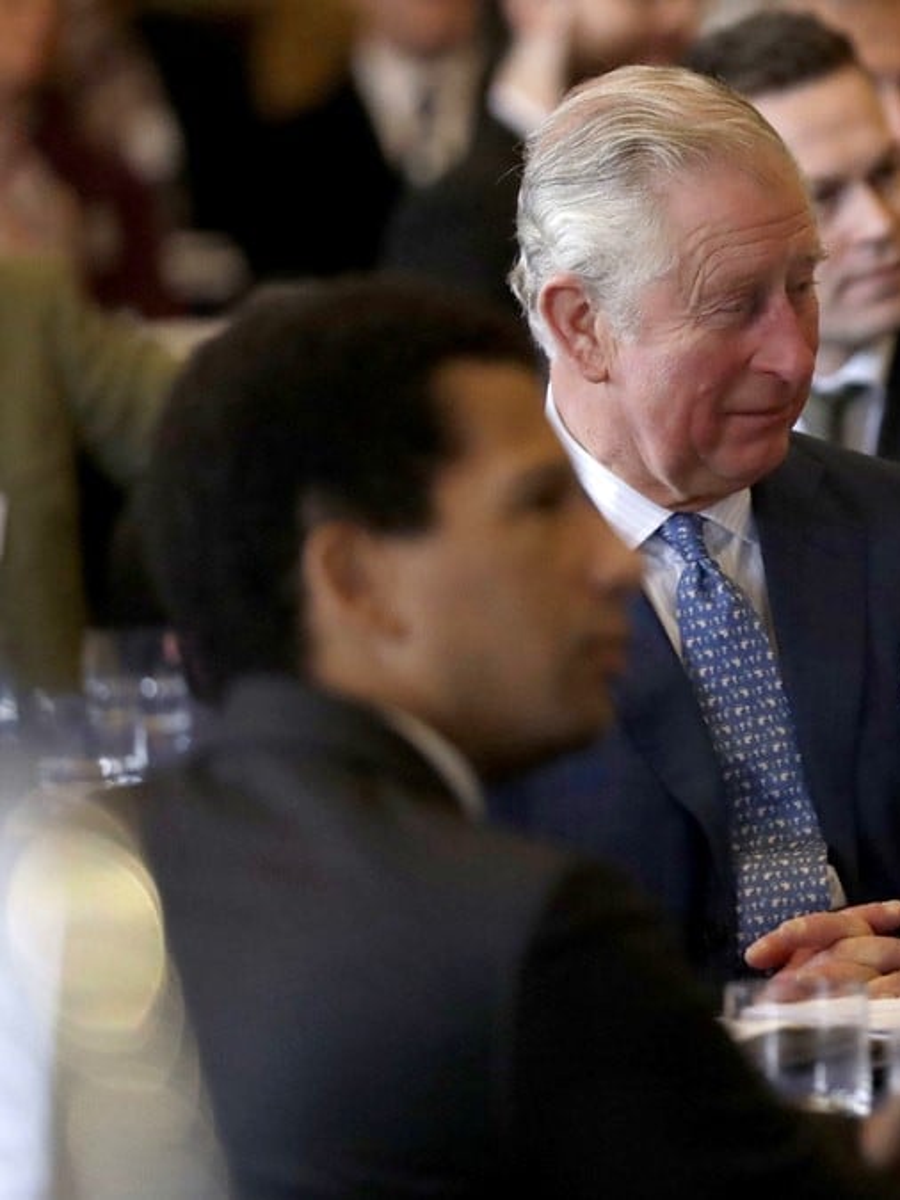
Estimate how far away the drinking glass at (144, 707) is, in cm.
1313.3
